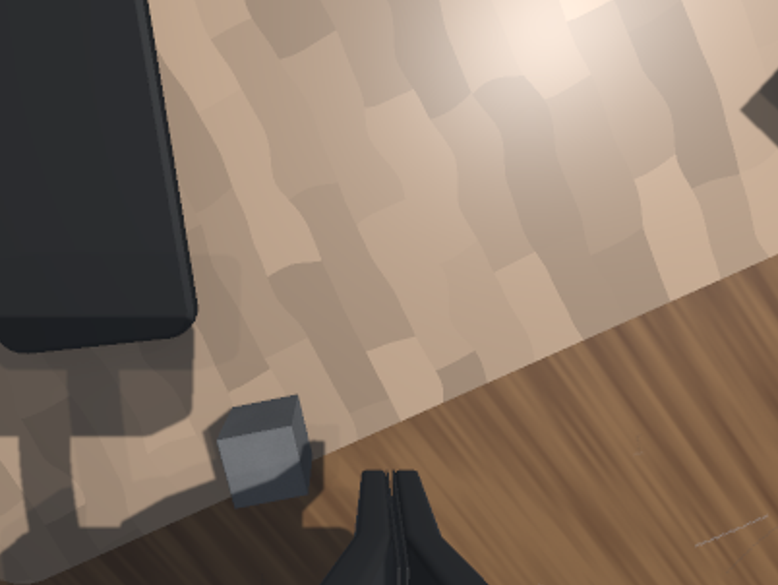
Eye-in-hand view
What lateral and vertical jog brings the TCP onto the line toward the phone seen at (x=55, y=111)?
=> To center the phone seen at (x=55, y=111) on the tool axis, the gripper moves 10.3 cm left and 10.3 cm up.
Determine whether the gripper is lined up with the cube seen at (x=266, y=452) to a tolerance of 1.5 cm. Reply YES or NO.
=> NO
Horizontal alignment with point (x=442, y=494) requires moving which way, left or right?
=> In this image, point (x=442, y=494) sits on the gripper's right.
